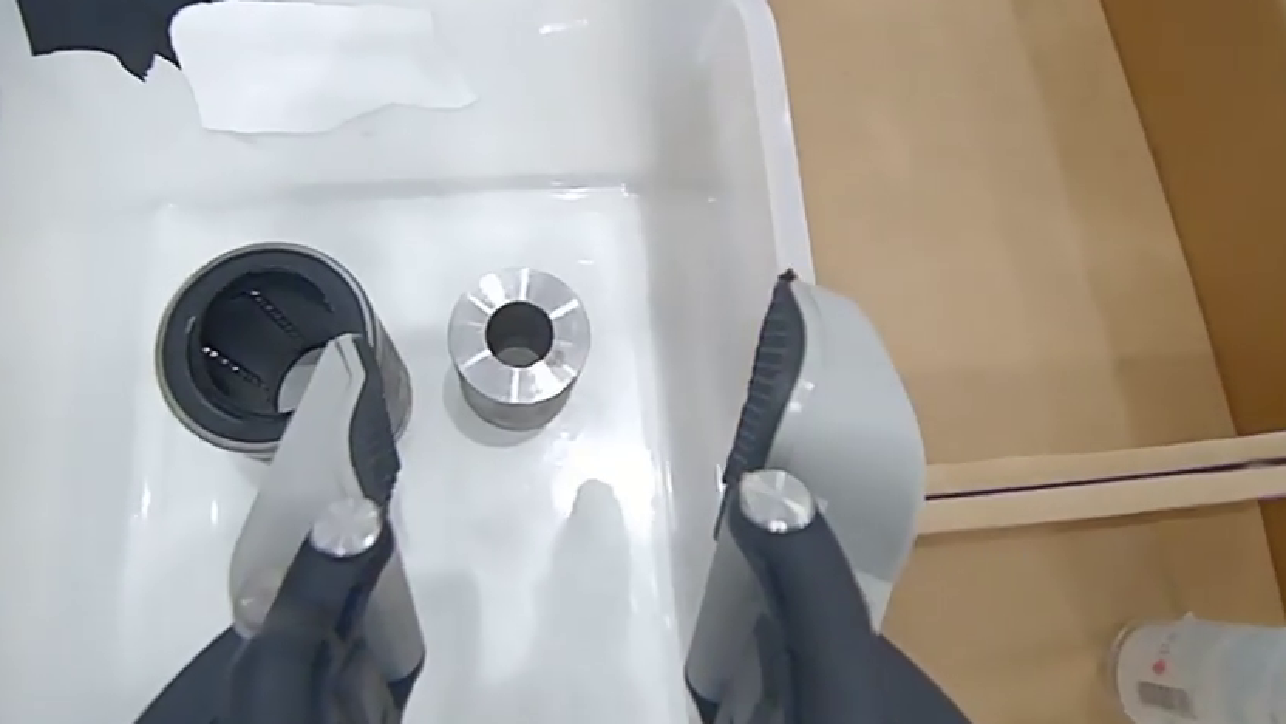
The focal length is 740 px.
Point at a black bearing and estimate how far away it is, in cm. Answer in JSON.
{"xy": [260, 341], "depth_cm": 20.3}
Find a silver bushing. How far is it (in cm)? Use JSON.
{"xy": [518, 348], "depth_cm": 21.4}
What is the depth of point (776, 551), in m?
0.083
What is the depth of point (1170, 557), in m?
0.249
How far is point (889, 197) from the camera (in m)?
0.277
